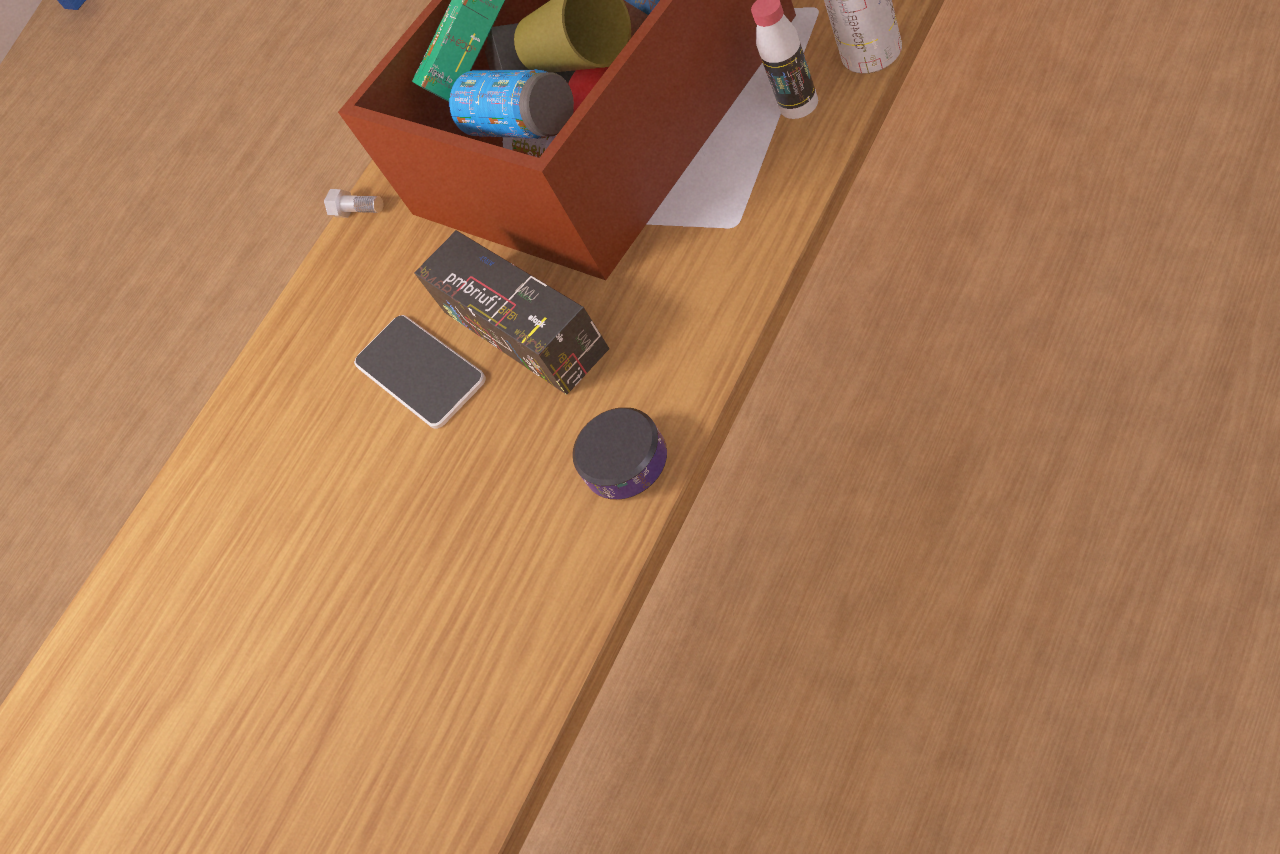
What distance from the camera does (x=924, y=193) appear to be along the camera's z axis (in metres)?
2.352

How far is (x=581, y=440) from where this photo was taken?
1229mm

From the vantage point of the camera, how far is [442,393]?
4.462 feet

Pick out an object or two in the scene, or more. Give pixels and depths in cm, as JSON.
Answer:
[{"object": "jar", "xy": [511, 103], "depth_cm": 128.8}, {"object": "box", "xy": [513, 311], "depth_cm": 129.6}]

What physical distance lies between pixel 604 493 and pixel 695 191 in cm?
37.7

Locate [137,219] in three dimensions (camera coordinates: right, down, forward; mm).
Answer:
(-1210, -499, 3147)

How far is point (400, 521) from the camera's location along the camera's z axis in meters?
1.299

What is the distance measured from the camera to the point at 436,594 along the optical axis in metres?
1.236

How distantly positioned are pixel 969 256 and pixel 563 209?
1155 mm

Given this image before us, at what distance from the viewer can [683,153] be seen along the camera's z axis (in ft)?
4.629

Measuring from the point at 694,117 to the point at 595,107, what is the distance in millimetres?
168

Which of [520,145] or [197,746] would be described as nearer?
[197,746]

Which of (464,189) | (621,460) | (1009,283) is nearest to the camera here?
(621,460)

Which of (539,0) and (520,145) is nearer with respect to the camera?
(520,145)

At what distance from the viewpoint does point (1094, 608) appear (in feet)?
6.057

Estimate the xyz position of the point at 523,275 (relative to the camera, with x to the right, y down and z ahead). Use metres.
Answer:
(-0.117, -0.153, 1.318)

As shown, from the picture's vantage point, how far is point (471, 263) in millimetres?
1354

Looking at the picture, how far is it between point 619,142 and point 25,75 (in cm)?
302.8
